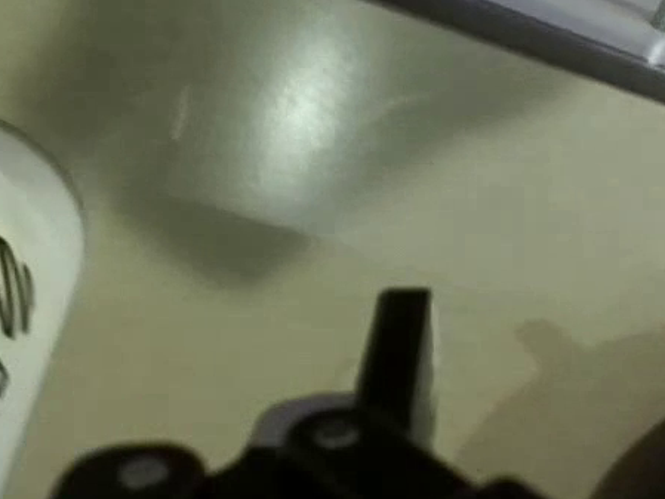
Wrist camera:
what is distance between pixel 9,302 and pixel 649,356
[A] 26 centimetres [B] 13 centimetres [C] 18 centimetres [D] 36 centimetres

C

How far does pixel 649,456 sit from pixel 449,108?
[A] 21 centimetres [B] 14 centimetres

B

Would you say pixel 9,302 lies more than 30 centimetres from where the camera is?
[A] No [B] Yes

A

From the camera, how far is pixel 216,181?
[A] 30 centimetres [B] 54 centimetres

A

